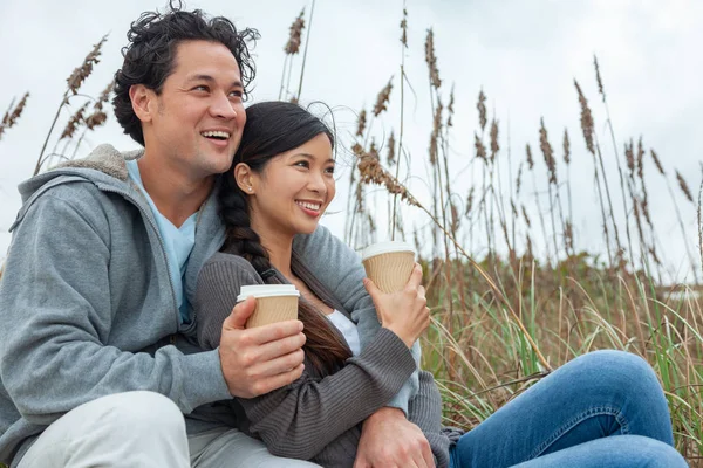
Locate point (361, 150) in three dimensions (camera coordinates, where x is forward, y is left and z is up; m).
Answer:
(2.41, -0.03, 0.28)

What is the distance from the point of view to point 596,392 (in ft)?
5.84

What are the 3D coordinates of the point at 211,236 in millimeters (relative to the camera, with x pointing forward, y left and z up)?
(1903, 370, -8)

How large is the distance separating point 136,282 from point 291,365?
19.6 inches

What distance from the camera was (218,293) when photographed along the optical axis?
5.38 ft

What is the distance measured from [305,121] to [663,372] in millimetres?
1598

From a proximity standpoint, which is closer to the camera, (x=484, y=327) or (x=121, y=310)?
(x=121, y=310)

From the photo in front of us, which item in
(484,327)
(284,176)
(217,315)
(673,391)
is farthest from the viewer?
(484,327)

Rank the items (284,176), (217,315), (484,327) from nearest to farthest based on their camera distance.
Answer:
(217,315)
(284,176)
(484,327)

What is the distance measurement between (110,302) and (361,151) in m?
1.02

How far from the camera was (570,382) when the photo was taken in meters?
1.81

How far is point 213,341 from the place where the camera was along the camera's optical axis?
162cm

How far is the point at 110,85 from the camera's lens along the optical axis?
2.98m

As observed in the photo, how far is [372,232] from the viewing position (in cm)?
399

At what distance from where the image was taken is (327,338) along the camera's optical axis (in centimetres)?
176

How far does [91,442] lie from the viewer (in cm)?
127

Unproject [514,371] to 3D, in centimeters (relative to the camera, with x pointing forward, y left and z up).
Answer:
(297, -67, -57)

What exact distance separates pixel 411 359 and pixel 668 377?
1.32 meters

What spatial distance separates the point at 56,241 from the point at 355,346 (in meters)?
0.80

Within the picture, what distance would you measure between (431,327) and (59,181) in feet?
7.37

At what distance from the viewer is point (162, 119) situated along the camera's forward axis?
1.93m

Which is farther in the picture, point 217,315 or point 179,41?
point 179,41

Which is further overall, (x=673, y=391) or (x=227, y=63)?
(x=673, y=391)
